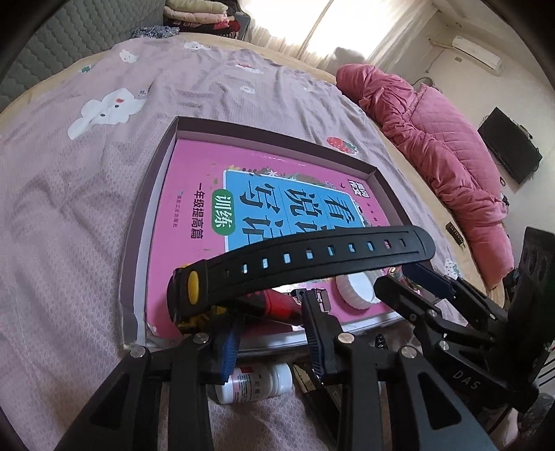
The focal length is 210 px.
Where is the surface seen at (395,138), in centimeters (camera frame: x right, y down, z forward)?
(46.6, -40.2, 65.7)

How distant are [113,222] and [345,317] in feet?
0.665

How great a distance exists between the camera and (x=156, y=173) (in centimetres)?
15.1

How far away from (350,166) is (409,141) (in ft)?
1.884

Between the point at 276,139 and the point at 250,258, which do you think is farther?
the point at 276,139

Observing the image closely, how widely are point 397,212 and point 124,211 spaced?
1.066 ft

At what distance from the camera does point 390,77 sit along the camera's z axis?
2.141 feet

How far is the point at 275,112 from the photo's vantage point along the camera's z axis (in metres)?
0.342

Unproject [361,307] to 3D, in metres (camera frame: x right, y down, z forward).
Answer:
(0.074, 0.056, 0.168)

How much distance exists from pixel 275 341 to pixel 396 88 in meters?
1.053

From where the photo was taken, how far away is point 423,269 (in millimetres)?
160

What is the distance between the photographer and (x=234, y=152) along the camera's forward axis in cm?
22.8

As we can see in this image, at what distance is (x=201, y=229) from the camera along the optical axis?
15.8 cm

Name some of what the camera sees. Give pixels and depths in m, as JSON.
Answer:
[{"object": "tray", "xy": [278, 141], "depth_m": 0.244}, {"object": "book", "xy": [194, 173], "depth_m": 0.187}]

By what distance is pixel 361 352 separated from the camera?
66 mm

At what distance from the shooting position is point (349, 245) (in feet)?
0.242

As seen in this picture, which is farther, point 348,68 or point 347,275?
point 348,68

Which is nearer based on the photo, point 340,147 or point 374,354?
point 374,354
